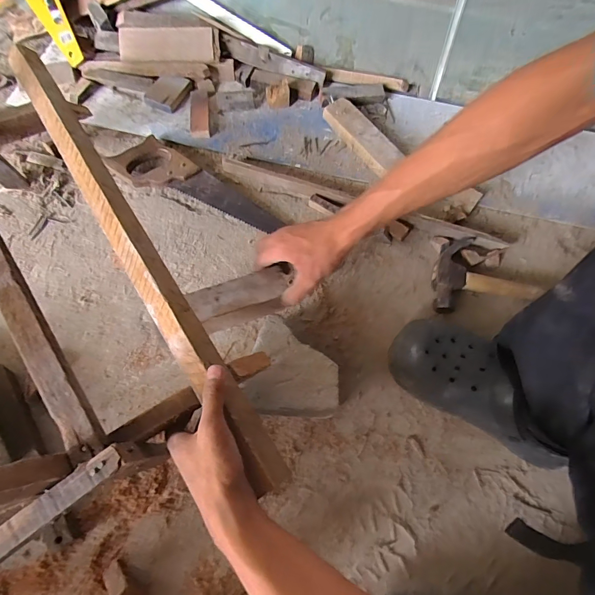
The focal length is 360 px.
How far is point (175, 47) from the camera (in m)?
0.662
